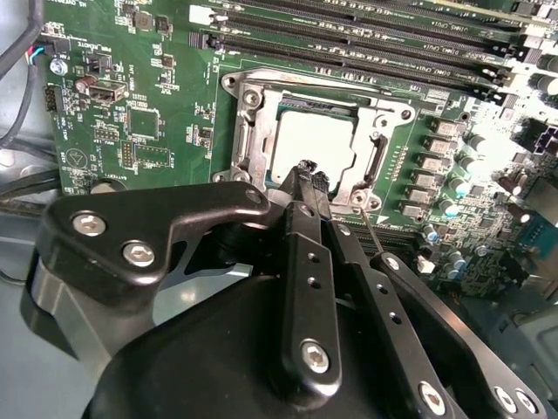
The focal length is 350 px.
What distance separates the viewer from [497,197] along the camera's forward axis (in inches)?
8.18

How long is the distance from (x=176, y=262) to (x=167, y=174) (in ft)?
0.398

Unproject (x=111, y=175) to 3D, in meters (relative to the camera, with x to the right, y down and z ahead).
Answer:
(-0.100, -0.019, 0.205)

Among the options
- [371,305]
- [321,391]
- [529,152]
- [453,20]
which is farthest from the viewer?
[529,152]

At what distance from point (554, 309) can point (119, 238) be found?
23.5 centimetres

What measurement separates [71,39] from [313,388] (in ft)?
0.626

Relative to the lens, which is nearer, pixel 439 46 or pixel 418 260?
pixel 439 46

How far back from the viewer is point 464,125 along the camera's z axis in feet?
0.610

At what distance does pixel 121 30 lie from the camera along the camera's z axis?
0.543ft

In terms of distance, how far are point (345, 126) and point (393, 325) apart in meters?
0.121

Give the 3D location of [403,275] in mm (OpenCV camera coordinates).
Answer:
(41, 22, 112)

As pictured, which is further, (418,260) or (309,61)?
(418,260)

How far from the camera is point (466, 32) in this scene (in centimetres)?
16.2

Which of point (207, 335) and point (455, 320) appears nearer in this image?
point (207, 335)

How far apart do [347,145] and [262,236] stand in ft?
0.314

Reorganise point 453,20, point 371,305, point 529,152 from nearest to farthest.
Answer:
point 371,305 < point 453,20 < point 529,152

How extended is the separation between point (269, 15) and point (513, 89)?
120 mm

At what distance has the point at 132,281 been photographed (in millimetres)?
67

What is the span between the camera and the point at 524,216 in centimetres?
20.2

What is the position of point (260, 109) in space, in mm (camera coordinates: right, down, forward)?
(-9, -50, 177)

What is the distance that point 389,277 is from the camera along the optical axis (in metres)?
0.110

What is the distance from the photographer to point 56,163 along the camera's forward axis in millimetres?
217

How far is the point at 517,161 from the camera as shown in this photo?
0.196 meters
